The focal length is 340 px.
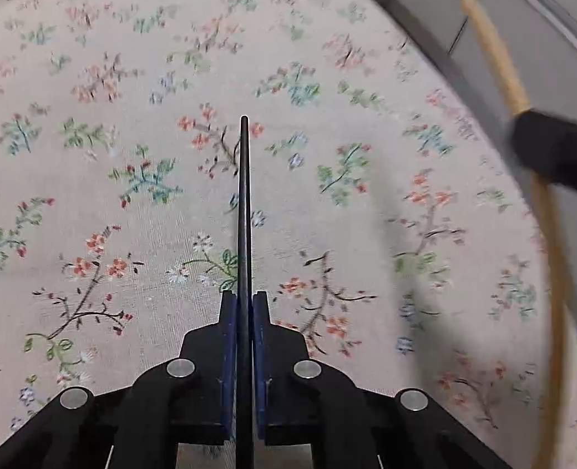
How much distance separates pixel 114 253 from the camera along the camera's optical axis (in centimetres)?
15.9

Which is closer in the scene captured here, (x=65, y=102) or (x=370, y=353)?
(x=370, y=353)

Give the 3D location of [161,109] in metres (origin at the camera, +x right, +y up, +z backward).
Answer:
(-0.082, 0.082, -0.203)

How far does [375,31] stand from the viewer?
295 millimetres

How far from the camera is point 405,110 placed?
0.247 m

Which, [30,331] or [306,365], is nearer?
[306,365]

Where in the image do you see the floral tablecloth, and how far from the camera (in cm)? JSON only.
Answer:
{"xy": [69, 167], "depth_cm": 17.2}

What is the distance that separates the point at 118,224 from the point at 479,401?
0.738 ft

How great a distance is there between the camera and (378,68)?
26.5 cm

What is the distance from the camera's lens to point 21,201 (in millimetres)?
156

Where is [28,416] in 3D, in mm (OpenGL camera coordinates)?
(-122, -92, -112)

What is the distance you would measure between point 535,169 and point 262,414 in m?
0.100

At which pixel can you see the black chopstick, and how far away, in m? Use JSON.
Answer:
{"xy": [244, 211], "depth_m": 0.175}

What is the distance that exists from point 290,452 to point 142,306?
0.323 ft

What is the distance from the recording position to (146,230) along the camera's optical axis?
0.168 meters

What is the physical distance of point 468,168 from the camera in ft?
0.763

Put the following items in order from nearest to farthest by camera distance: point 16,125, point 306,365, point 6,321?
point 306,365 < point 6,321 < point 16,125

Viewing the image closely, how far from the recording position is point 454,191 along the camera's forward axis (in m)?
0.219
